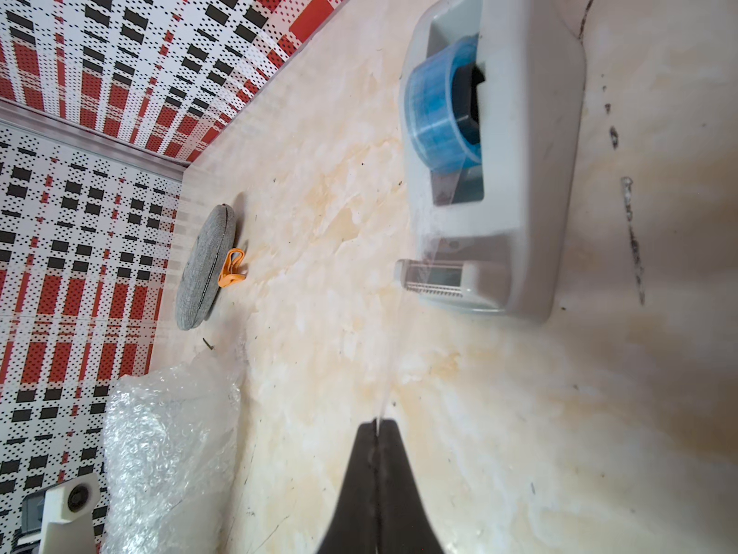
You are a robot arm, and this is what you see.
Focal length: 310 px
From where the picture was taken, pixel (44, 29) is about 16.0 inches away.
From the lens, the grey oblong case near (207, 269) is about 14.6 inches away.
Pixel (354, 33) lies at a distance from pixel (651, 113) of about 9.4 inches.
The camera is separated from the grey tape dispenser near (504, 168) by 4.1 inches.
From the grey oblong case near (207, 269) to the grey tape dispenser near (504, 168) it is 14.1 inches.
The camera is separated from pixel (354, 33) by 10.3 inches.
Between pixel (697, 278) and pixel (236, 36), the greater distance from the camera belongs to pixel (236, 36).
